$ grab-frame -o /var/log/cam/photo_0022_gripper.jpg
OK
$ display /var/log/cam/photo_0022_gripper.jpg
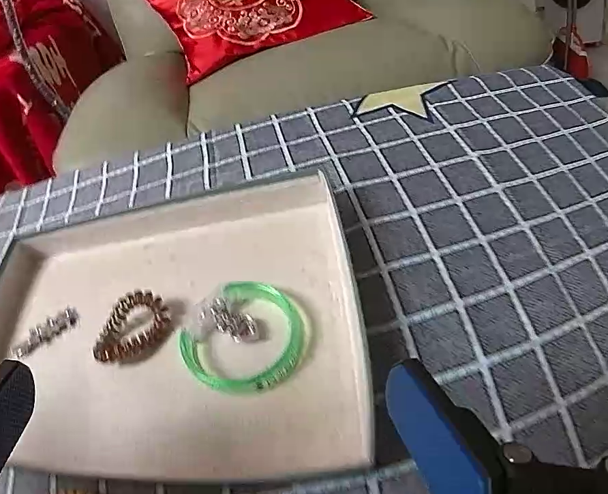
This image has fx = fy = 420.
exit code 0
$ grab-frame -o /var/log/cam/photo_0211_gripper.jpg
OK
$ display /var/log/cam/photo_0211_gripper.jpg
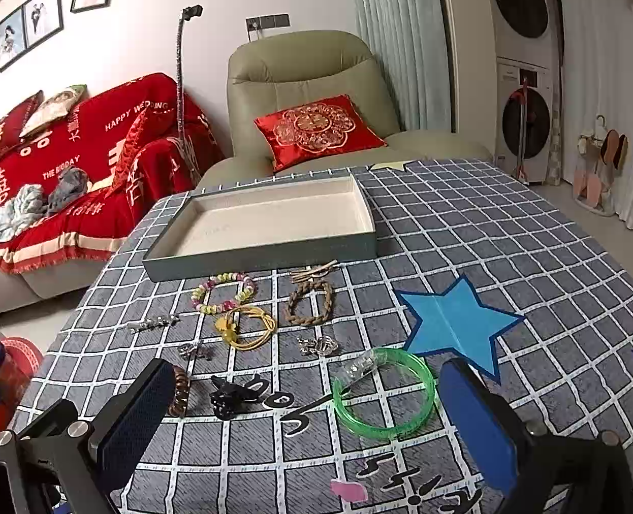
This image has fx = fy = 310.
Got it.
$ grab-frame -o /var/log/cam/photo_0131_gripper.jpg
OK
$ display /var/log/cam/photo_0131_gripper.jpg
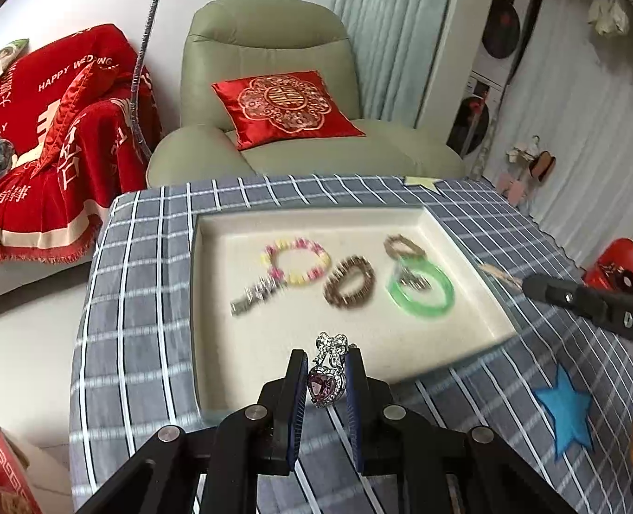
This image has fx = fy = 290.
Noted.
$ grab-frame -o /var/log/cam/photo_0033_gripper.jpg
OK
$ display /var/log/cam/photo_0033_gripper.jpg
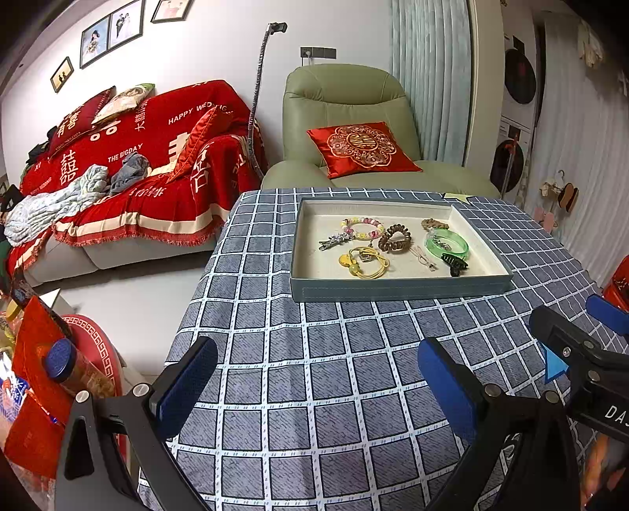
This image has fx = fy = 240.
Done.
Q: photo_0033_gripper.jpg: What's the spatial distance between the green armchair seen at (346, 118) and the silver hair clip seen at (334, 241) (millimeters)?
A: 1073 mm.
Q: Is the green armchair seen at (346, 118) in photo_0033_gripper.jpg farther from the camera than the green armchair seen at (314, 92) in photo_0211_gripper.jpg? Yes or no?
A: No.
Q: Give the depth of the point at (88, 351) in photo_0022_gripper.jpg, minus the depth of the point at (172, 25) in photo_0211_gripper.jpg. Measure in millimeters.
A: -1081 mm.
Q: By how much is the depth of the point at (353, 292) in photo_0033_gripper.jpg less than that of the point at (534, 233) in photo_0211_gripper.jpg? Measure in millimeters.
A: 109 mm.
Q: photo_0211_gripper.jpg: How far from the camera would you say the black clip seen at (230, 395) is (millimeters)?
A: 207 mm.
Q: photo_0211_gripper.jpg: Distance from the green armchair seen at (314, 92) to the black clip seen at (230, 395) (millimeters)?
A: 1371 mm.
